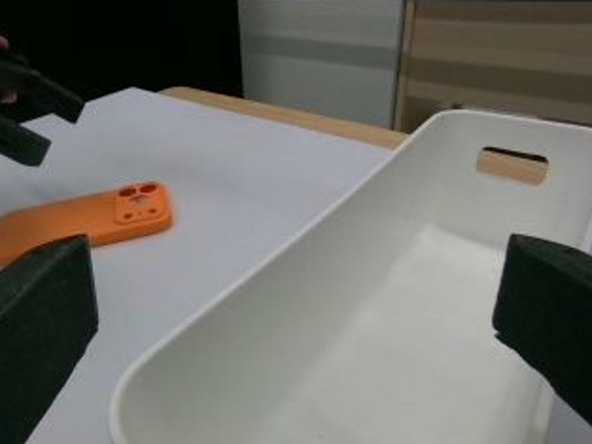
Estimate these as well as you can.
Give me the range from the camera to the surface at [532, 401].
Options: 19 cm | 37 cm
19 cm
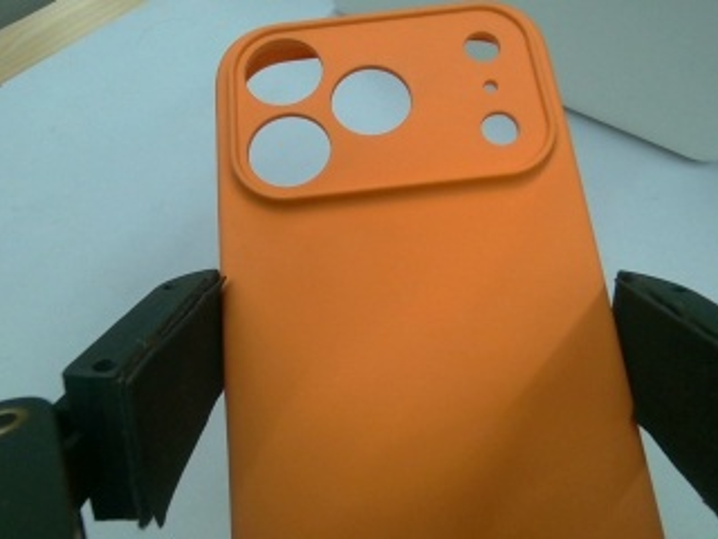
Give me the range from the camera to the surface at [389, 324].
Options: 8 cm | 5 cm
8 cm
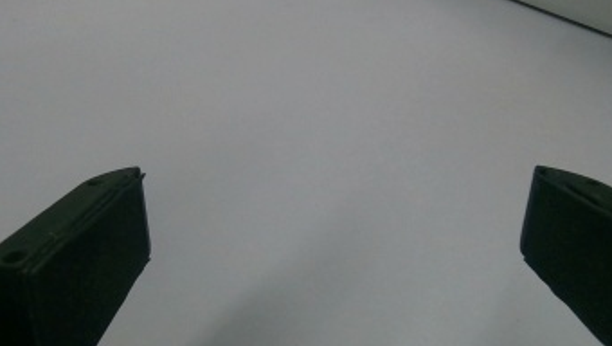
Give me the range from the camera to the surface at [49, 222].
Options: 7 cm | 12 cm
7 cm
